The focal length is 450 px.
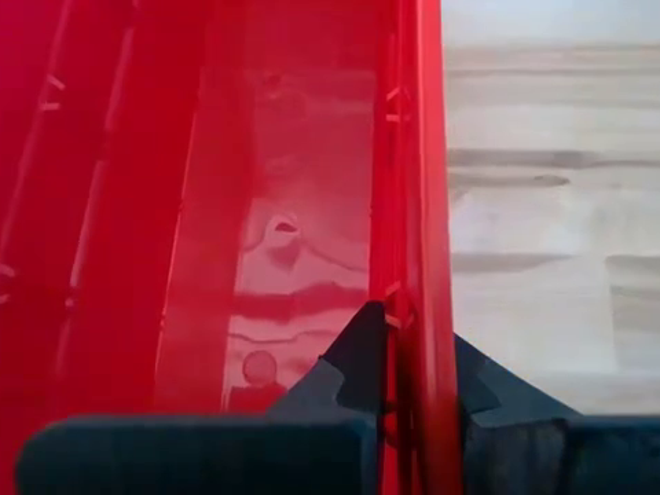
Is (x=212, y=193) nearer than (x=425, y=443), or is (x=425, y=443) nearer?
(x=425, y=443)

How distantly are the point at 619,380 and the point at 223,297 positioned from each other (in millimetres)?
145

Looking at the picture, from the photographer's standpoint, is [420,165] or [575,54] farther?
[575,54]

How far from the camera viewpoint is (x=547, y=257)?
16.8 cm

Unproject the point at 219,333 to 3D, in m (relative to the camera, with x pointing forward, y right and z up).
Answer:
(0.160, -0.039, -0.030)

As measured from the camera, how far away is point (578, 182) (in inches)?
6.87

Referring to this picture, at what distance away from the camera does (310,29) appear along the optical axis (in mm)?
194

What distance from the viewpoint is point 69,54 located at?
13.5 cm

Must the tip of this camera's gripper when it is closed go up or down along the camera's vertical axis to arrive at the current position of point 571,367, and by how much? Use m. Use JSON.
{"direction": "down", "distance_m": 0.026}

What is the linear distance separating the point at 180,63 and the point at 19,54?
71 mm

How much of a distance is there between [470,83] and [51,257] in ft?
0.55

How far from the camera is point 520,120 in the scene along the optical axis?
0.602 feet

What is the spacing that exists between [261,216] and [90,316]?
0.215 ft

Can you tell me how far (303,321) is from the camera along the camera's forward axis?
0.515ft

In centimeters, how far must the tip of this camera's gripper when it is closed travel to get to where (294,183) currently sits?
8.2

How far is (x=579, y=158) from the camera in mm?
177

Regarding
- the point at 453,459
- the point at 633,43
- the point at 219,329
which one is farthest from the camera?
the point at 633,43

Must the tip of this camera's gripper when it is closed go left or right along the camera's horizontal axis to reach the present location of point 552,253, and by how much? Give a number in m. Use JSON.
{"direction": "right", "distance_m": 0.070}

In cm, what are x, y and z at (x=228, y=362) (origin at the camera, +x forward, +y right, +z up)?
(15.7, -3.5, -4.0)

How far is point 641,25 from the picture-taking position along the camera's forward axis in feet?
0.62

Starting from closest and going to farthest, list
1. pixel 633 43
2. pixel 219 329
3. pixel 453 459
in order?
pixel 453 459 < pixel 219 329 < pixel 633 43

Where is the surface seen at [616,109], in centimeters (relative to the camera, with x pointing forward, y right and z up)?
(18.0, 12.0, 5.8)

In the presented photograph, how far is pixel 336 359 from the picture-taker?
0.07 m

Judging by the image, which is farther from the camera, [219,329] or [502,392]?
[219,329]

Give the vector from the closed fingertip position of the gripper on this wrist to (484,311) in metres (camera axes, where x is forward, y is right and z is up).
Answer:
(0.057, 0.042, -0.006)

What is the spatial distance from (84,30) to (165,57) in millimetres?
38

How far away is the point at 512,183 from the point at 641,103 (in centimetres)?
6.7
